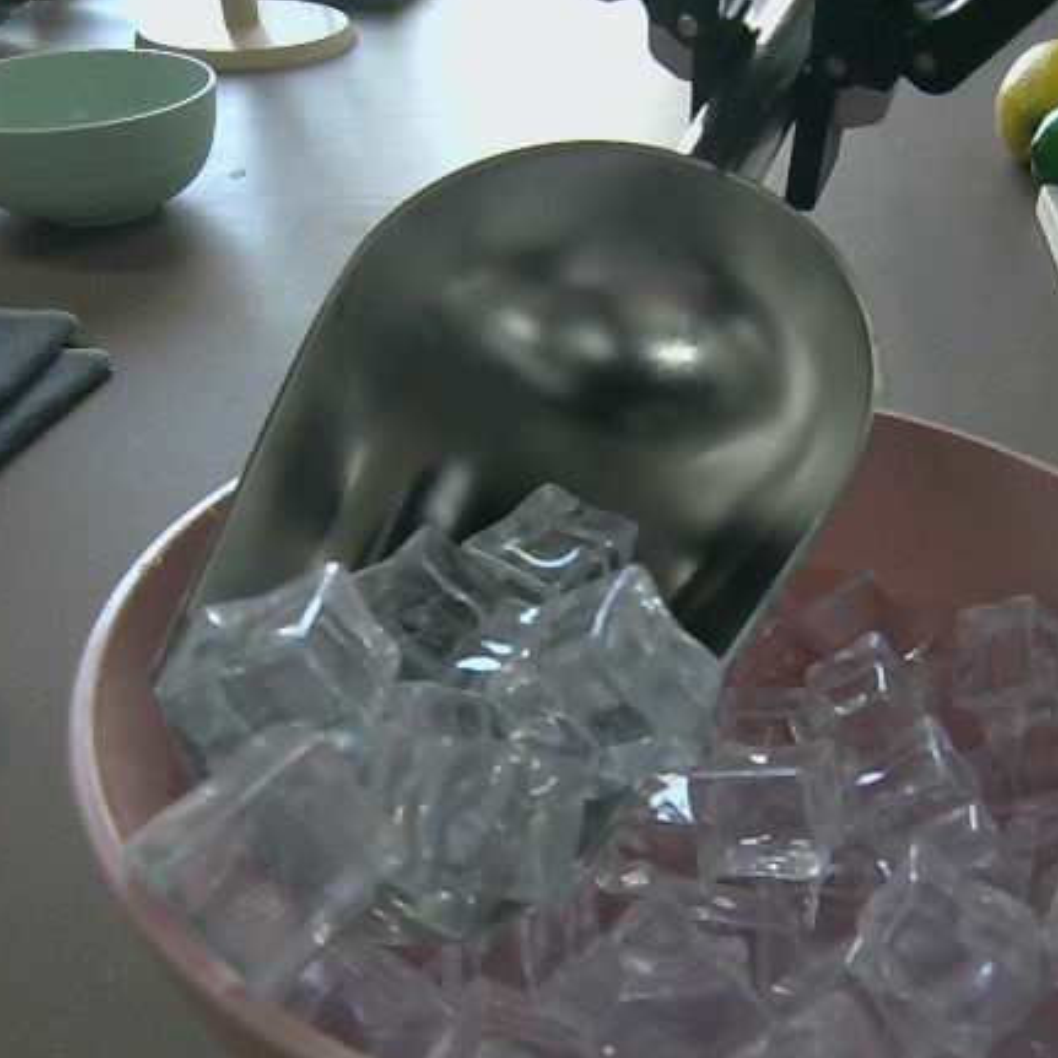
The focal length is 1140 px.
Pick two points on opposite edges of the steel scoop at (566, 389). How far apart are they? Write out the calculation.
Real span ≈ 10.1 cm
Edge pixels: (293, 367), (871, 415)
Span in pixels = √((871 - 293)² + (415 - 367)²) = 580 px
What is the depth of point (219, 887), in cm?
15.0
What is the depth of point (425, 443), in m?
0.219
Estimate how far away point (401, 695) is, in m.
0.178
